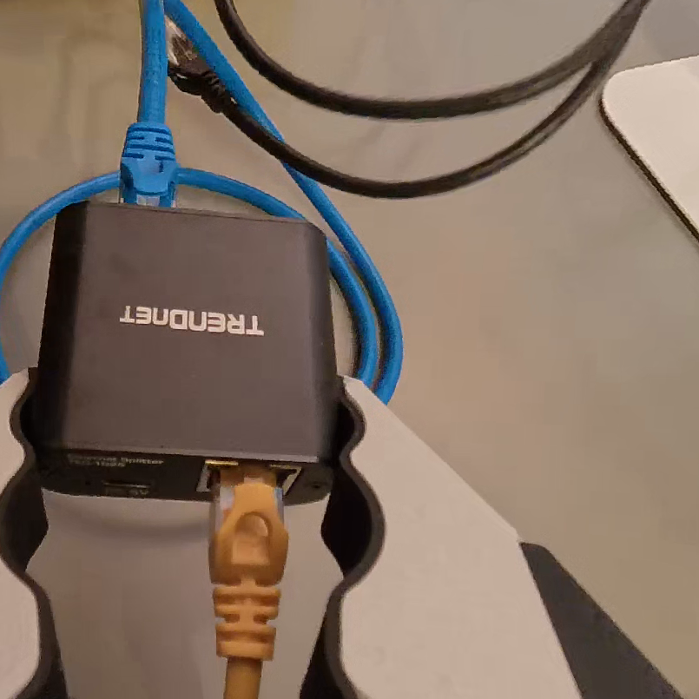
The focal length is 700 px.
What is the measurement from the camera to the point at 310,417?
118 mm

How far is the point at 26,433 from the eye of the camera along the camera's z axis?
107mm

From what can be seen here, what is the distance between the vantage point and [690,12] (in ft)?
1.520

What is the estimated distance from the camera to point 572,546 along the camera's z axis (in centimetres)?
25.8

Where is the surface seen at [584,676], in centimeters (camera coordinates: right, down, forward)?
(2.3, 3.5, 7.6)

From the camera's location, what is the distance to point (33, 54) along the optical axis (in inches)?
12.00

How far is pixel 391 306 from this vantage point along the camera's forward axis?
281 mm

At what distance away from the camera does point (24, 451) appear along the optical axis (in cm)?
9.6

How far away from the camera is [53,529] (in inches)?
7.86

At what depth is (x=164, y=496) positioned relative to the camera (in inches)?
4.80
